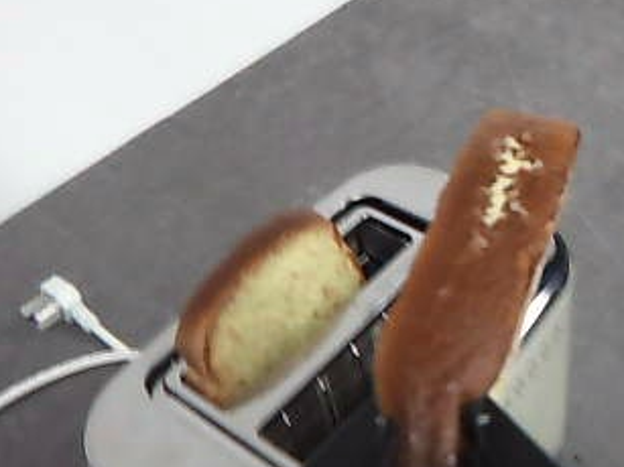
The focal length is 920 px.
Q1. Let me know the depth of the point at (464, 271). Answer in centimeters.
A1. The camera is 12.1 cm from the point at (464, 271).

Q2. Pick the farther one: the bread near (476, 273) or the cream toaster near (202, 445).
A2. The cream toaster.

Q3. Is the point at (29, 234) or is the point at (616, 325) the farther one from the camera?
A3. The point at (29, 234) is the more distant one.

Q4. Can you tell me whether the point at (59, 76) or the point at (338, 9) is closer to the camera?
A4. The point at (59, 76) sits closer.

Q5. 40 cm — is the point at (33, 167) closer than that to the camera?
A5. Nope

